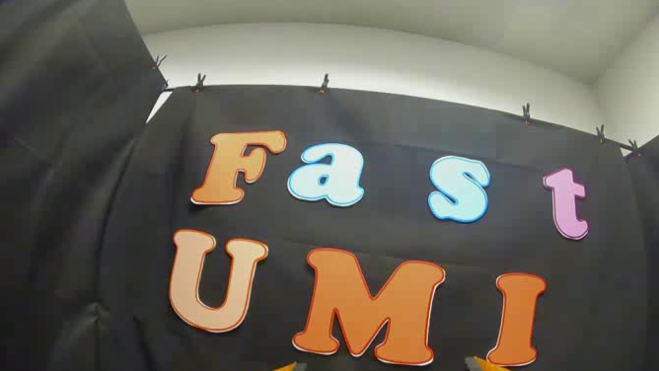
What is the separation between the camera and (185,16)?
2.48 metres

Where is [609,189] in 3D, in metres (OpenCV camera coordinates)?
(1.012, -0.021, 0.823)

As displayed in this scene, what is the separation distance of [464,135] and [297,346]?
0.93m

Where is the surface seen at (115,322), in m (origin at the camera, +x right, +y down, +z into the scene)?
(-0.694, 0.442, 0.732)

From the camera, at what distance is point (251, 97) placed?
123.6 cm

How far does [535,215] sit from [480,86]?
1.71 m

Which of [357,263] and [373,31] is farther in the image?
[373,31]

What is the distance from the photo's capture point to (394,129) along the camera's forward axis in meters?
1.07

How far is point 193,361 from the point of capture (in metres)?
0.70

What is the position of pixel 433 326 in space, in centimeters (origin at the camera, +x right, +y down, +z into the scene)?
(25.1, 39.3, 67.5)

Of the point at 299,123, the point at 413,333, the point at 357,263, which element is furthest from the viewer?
the point at 299,123

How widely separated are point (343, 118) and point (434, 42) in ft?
5.96

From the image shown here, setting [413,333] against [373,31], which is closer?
[413,333]

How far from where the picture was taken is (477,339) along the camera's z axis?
0.63 m

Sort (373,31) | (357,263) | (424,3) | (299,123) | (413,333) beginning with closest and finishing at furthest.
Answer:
(413,333) → (357,263) → (299,123) → (424,3) → (373,31)

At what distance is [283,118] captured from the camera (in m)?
1.15

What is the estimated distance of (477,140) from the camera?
1013 mm

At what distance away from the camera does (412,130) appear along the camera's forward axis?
1066 millimetres

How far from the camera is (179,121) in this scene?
3.811ft

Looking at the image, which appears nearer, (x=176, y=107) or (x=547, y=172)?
(x=547, y=172)

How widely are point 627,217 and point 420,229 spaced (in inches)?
31.33

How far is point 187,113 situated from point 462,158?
3.519 ft

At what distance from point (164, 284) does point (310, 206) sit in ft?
1.73
